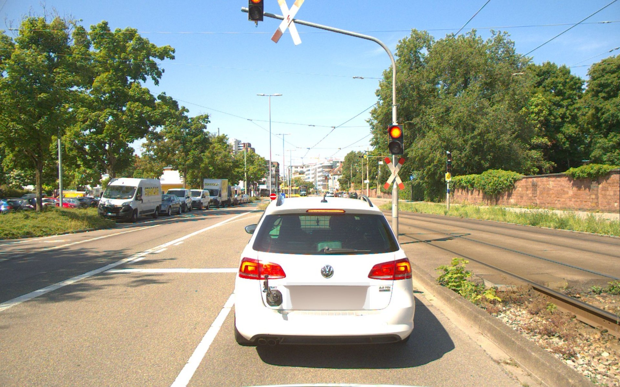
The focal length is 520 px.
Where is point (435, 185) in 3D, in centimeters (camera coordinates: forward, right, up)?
(5448, 1261, 45)

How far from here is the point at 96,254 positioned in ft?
43.2

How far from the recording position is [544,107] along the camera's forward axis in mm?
73873

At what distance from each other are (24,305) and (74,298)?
0.65m

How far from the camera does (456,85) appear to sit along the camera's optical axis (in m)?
53.3

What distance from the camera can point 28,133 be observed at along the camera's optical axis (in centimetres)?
2356

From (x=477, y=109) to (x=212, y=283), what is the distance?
47.3 metres

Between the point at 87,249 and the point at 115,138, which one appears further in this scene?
the point at 115,138

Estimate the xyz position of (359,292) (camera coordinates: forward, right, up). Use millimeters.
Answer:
(4443, 380, -828)

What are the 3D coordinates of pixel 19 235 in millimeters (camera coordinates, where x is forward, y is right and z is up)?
(20330, -11530, -1671)

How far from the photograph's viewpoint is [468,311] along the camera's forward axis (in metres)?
6.41

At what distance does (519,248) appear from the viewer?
12.3 meters

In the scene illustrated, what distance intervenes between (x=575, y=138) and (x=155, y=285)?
8298cm

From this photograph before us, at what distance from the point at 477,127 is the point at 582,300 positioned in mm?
46239

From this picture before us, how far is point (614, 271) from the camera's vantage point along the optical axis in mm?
8672

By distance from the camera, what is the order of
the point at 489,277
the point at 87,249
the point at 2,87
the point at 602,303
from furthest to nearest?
the point at 2,87 > the point at 87,249 > the point at 489,277 > the point at 602,303

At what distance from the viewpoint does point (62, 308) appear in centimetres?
680

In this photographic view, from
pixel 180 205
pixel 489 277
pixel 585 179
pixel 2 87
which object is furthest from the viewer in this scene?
pixel 180 205

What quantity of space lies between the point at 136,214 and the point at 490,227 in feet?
66.3

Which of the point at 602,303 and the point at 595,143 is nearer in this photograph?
the point at 602,303

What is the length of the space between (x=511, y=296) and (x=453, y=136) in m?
46.6

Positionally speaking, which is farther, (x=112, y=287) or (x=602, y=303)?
(x=112, y=287)

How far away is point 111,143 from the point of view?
3719cm
